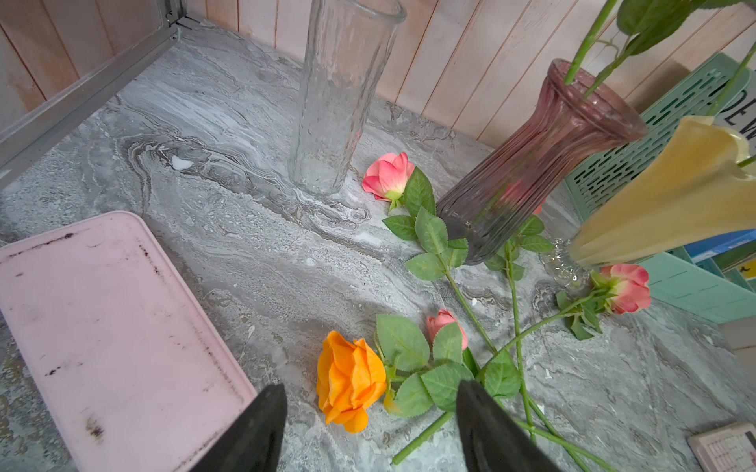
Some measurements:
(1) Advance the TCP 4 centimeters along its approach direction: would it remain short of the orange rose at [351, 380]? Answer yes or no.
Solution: Yes
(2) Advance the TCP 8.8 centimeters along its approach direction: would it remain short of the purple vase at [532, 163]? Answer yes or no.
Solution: Yes
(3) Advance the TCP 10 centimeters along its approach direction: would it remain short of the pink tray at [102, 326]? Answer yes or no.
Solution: No
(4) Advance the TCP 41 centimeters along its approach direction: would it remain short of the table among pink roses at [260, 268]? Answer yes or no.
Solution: No
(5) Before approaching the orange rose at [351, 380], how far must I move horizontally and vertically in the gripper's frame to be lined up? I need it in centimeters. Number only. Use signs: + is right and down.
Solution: (-1.4, 8.6)
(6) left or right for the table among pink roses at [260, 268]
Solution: left
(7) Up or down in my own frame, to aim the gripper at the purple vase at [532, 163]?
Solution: up
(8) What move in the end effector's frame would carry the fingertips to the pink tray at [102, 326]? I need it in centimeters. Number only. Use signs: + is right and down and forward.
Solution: (-18.4, 4.2, 7.4)
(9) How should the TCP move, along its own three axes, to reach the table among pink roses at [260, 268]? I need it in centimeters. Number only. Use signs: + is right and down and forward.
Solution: (-11.2, 5.5, 16.5)
